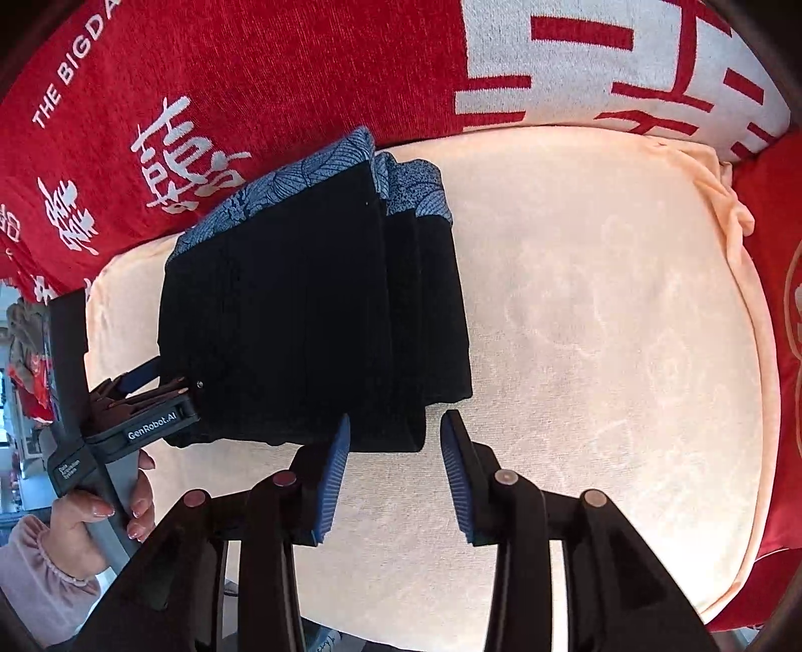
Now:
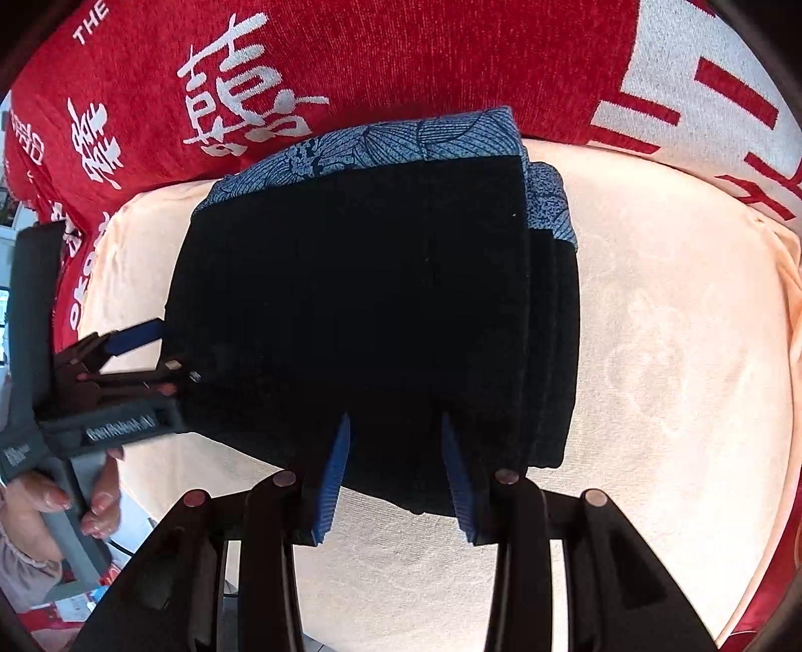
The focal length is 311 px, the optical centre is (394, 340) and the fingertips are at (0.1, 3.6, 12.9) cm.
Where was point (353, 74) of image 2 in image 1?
[262, 130]
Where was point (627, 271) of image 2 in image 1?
[514, 226]
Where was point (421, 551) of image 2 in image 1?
[383, 503]
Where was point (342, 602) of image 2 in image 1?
[334, 571]
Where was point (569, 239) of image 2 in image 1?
[439, 213]
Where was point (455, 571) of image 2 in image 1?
[417, 518]
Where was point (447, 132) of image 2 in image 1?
[319, 161]
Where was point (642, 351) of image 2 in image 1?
[540, 290]
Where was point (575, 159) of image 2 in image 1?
[455, 146]
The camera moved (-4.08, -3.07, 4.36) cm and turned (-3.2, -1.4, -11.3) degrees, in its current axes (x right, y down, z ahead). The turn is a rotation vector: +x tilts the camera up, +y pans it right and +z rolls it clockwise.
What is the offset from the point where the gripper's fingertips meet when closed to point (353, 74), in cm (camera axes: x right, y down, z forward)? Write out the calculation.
Same point in image 1: (262, 130)
Lens distortion: too large to triangulate
Depth ~ 14.2 cm
Right of the camera ~ -2.6 cm
Down from the camera ~ -16.9 cm
From the fingertips = (right, down, depth) - fingertips = (-2.6, -16.9, 14.2) - (0.1, 3.6, 12.9) = (-2.7, -20.5, 1.3) cm
Between the fingers? no
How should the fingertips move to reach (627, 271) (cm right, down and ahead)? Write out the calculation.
Same point in image 1: (514, 226)
Lens distortion: too large to triangulate
Depth ~ 14.9 cm
Right of the camera ~ 14.5 cm
Down from the camera ~ -4.3 cm
From the fingertips = (right, down, depth) - fingertips = (14.5, -4.3, 14.9) - (0.1, 3.6, 12.9) = (14.4, -7.9, 2.0) cm
Between the fingers? no
